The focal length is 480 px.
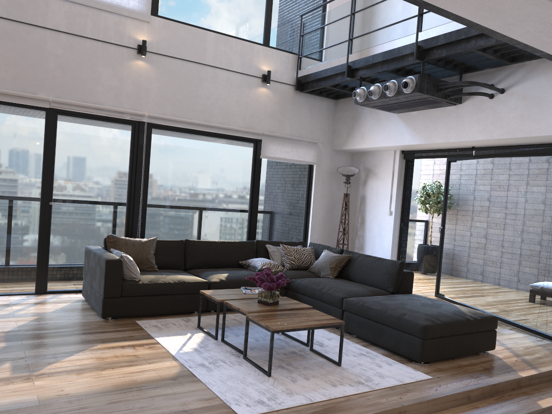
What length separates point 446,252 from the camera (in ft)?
22.6

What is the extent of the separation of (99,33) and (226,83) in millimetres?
1625

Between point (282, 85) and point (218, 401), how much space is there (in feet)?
15.8

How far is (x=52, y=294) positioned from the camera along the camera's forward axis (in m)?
5.31

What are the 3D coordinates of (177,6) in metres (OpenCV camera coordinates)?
(-1.21, -2.56, 5.89)

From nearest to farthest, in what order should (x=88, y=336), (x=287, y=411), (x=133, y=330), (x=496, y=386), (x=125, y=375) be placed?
(x=287, y=411)
(x=125, y=375)
(x=496, y=386)
(x=88, y=336)
(x=133, y=330)

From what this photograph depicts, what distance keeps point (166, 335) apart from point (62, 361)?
94 cm

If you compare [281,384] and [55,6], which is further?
[55,6]

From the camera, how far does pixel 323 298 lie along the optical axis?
4.92m

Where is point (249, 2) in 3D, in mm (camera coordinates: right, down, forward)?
(-351, -2836, 6412)

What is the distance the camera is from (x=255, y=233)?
6.71 m

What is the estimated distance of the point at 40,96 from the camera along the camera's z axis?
5057mm

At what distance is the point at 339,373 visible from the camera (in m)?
3.53

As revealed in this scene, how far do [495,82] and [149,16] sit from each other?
3.97 meters

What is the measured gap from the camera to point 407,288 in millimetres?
5140

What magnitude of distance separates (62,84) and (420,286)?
611 centimetres

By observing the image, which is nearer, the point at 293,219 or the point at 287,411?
the point at 287,411

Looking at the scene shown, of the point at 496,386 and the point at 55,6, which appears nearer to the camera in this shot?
the point at 496,386

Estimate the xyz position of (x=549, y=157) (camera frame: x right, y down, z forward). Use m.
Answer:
(3.00, -0.63, 5.24)

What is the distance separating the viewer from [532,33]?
8.18 feet

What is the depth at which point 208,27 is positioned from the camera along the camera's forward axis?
612 cm

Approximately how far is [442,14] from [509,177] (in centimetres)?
305

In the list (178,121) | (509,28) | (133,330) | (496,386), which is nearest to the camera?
(509,28)
